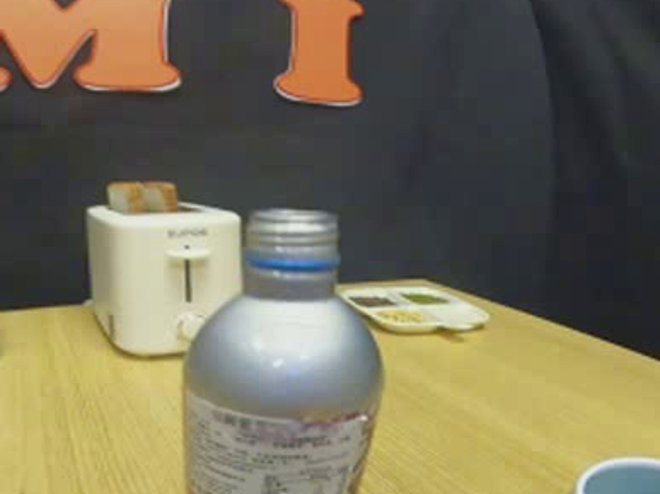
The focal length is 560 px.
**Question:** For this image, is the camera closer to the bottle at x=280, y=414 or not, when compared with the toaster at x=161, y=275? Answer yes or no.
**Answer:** Yes.

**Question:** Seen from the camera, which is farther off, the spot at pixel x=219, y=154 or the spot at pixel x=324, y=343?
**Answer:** The spot at pixel x=219, y=154.

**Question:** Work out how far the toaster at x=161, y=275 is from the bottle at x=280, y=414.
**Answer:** About 31.3 centimeters.

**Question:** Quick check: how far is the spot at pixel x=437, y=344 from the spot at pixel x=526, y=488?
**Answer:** About 24.2 centimeters.

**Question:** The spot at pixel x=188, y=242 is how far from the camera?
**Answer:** About 43.9 centimeters.

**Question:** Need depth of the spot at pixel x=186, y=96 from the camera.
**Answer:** About 64.5 centimeters.

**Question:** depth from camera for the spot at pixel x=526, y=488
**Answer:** About 27.4 centimeters.

